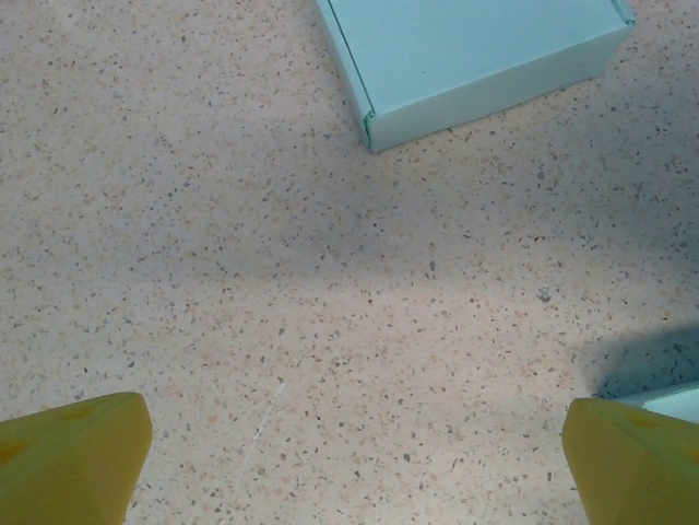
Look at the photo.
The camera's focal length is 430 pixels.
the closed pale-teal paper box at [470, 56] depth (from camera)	23 centimeters
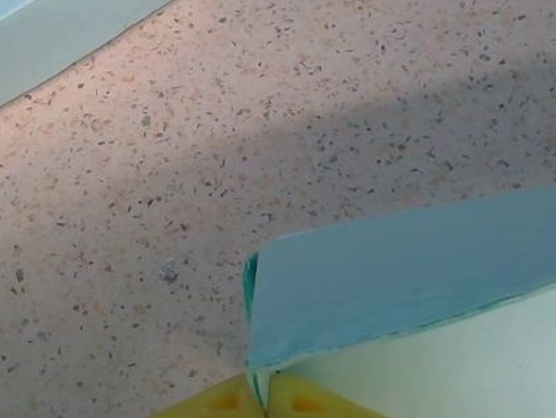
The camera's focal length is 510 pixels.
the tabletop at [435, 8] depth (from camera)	24 centimeters
